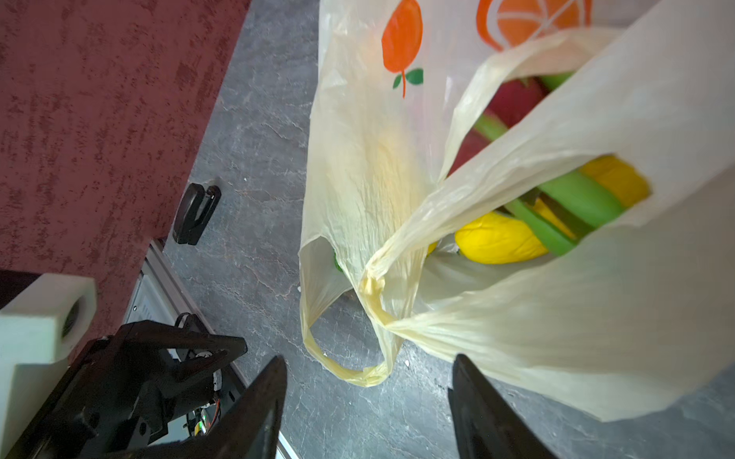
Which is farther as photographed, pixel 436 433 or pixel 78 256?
pixel 78 256

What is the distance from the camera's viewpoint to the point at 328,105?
223 millimetres

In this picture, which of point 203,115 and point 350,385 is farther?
point 203,115

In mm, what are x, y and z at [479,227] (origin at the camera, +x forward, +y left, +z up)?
(194, -82, 1)

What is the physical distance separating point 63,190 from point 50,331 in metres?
0.448

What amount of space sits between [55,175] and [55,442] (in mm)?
438

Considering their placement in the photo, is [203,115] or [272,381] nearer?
[272,381]

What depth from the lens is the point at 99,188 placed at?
443mm

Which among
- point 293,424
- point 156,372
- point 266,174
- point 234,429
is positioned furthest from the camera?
point 266,174

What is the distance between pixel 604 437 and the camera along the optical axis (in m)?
0.188

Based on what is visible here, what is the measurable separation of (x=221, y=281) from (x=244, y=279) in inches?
2.26

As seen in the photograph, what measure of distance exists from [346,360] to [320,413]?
6.8 cm

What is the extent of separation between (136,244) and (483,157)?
66.4cm

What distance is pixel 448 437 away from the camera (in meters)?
0.236

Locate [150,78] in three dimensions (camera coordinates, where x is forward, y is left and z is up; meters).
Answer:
(0.427, 0.360, 0.233)

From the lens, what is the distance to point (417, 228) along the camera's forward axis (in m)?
0.134

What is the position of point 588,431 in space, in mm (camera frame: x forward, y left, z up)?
(192, -156, -133)

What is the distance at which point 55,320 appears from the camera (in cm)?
12.4

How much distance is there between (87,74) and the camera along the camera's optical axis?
0.374 m

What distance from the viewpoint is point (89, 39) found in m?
0.361

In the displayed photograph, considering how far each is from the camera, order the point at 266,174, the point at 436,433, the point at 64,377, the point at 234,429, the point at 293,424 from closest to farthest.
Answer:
1. the point at 234,429
2. the point at 64,377
3. the point at 436,433
4. the point at 293,424
5. the point at 266,174

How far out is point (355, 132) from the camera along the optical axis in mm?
206

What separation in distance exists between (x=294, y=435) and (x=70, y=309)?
0.276m
